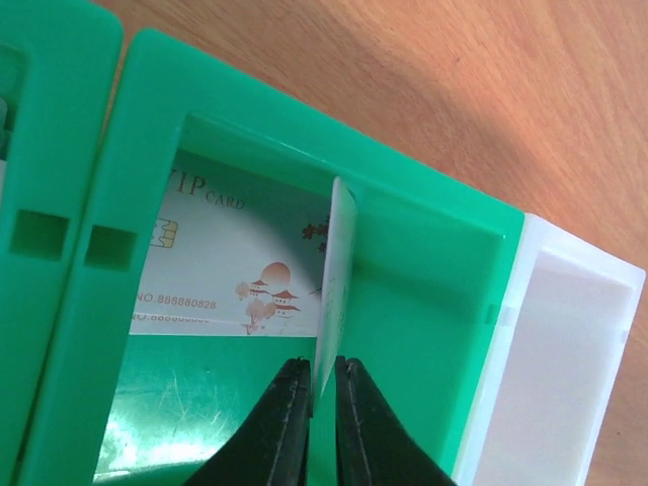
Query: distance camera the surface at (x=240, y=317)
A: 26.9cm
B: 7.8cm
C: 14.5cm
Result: C
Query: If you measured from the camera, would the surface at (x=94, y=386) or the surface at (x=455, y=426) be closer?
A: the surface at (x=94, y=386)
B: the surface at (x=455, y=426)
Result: A
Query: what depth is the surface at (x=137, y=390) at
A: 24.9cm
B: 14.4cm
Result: B
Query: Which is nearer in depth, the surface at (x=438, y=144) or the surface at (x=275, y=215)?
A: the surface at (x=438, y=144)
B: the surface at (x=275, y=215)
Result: B
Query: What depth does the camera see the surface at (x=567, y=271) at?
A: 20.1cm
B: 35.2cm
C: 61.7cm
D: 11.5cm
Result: A
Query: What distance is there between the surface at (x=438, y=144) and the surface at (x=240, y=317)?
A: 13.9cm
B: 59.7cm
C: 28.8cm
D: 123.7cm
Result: A
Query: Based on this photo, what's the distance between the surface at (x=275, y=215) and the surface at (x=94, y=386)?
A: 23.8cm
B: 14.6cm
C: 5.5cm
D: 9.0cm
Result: D
